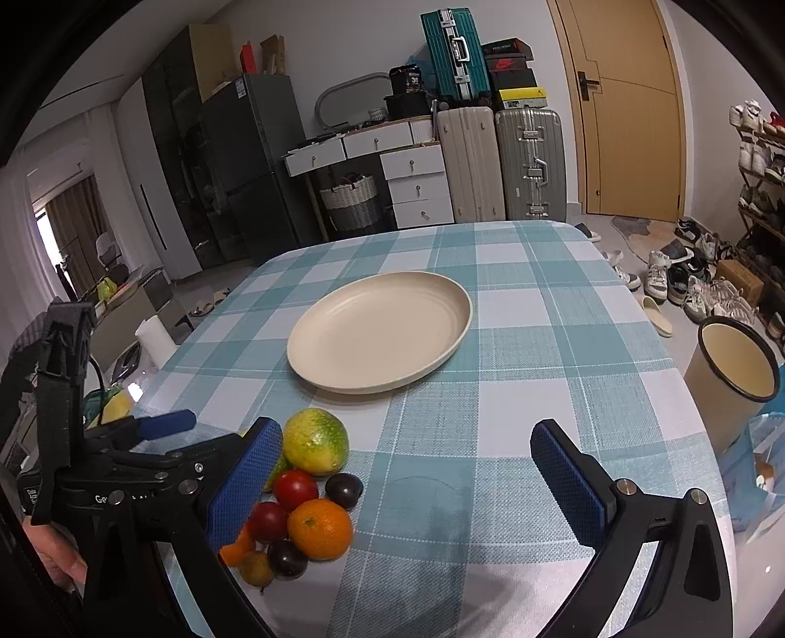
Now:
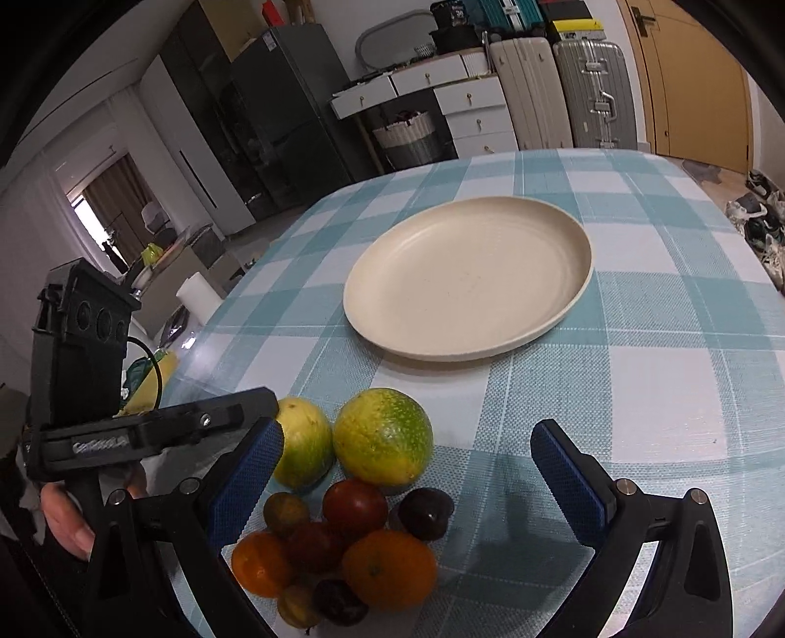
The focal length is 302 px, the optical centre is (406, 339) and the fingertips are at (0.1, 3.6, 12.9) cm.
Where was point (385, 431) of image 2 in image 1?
[317, 433]
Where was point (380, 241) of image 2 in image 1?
[318, 305]
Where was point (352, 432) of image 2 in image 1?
[296, 433]
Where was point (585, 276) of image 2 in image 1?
[462, 331]
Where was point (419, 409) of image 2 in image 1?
[339, 422]
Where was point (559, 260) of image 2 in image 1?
[451, 321]
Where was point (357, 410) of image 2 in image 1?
[299, 419]
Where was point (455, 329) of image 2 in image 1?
[368, 372]
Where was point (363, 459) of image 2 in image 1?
[303, 451]
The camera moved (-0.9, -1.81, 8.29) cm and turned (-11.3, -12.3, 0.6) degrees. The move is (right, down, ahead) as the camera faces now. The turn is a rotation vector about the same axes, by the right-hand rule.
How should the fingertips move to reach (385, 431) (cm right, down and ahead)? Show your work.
In image 1: (317, 433)
Lens distortion: small
Corrected for the turn = (317, 433) rotated by (11.3, 12.3, -0.6) degrees = (387, 369)
Disparity in y = 369 − 431 = -62 px
Pixels from centre = 369 − 339 = 30 px
Depth = (focal length × move down − pixels from centre × move ahead) / disparity = (302 × (-1.81) − 30 × 8.29) / (-62) = (-546.62 − 248.7) / (-62) = -795.32 / (-62) = 12.8 cm
Right of the camera = (x − centre x) × depth / focal length = (385 − 406) × 12.8 / 302 = -0.9 cm
Down from the camera = (y − centre y) × depth / focal length = (431 − 339) × 12.8 / 302 = 3.9 cm
From the fingertips = (right, down, depth) − fingertips = (-0.9, 3.9, 12.8) − (0.1, 3.6, 12.9) = (-1.0, 0.3, -0.1) cm
If I closed now, would that point be between the fingertips? yes
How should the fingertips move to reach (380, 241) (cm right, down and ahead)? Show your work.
In image 1: (318, 305)
Lens distortion: small
Corrected for the turn = (318, 305) rotated by (11.3, 12.3, -0.6) degrees = (383, 245)
Disparity in y = 245 − 241 = 4 px, too small to triangulate
Depth by eye ≈ 29.1 cm
Right of the camera ≈ -2.6 cm
Down from the camera ≈ -9.8 cm
From the fingertips = (right, down, depth) − fingertips = (-2.6, -9.8, 29.1) − (0.1, 3.6, 12.9) = (-2.7, -13.4, 16.2) cm
If I closed now, would that point be between the fingertips? no
